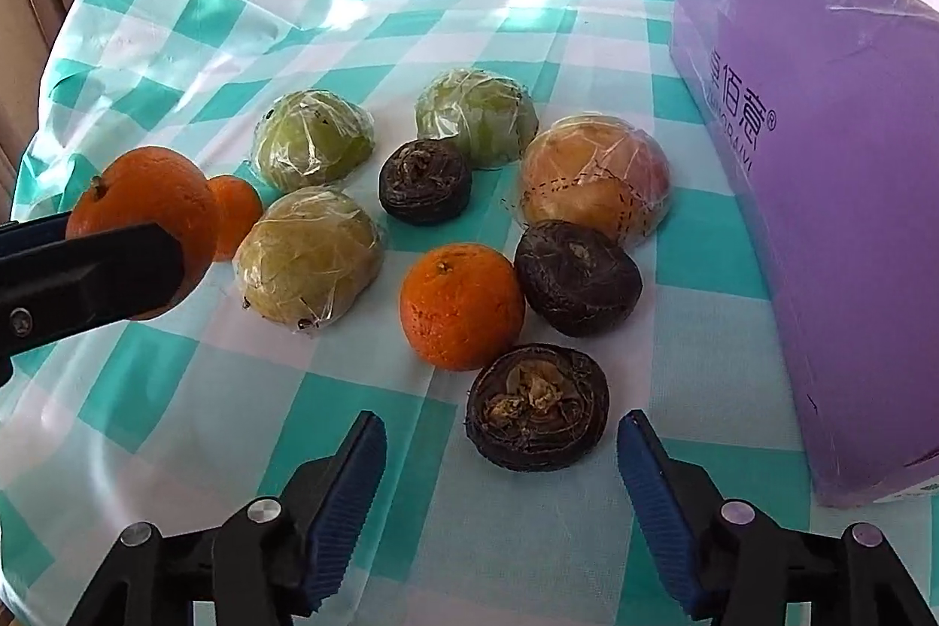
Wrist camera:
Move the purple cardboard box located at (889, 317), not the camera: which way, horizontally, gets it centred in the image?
Left
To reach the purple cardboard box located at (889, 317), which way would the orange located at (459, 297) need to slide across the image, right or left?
Right
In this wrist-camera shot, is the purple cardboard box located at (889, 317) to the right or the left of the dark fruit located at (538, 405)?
Right
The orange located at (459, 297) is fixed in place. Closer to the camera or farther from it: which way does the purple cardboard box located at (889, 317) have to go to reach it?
Farther
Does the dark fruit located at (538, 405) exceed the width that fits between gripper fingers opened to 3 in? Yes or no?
No
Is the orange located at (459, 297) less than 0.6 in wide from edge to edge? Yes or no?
No
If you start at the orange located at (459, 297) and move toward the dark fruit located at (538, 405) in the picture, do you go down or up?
Down
